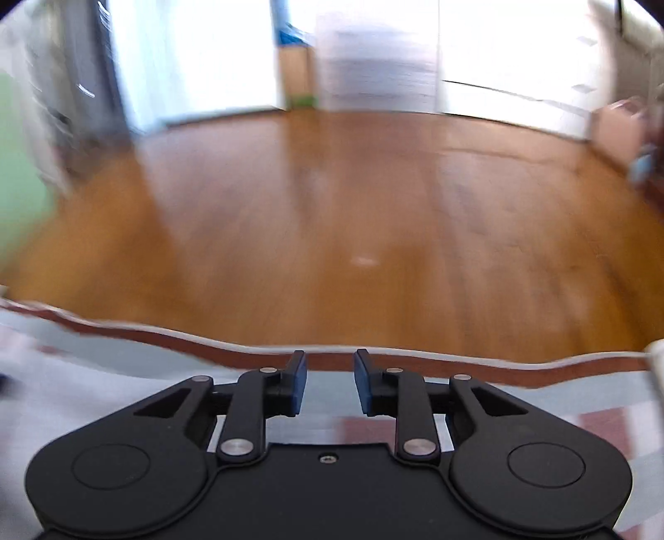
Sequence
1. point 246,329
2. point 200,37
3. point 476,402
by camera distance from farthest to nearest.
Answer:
point 200,37
point 246,329
point 476,402

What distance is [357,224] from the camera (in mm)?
426

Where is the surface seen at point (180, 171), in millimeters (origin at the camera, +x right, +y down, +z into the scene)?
(-359, -297, 689)

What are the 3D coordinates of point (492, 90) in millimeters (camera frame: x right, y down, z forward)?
(650, -766, 891)

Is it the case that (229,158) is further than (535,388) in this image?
Yes

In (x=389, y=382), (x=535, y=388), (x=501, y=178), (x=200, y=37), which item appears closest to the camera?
(x=389, y=382)

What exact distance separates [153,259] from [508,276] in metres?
0.478

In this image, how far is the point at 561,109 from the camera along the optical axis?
0.843 meters

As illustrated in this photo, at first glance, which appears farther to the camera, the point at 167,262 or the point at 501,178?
the point at 501,178

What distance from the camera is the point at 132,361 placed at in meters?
0.246

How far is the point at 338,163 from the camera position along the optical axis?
0.602 meters

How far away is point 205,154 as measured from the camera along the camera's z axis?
770 mm

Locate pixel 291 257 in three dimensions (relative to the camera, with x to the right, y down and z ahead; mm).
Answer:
(-40, -40, 382)

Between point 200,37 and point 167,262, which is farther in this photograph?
point 200,37

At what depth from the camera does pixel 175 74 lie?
1.120 meters

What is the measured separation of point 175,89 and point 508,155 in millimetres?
1455

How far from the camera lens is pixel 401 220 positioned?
423 millimetres

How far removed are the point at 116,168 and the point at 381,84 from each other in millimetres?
1010

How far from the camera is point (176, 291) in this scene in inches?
13.92

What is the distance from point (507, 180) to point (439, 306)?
0.405 metres

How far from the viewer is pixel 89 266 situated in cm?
42.4

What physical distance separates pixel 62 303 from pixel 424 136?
875 millimetres

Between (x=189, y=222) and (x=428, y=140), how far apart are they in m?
0.601
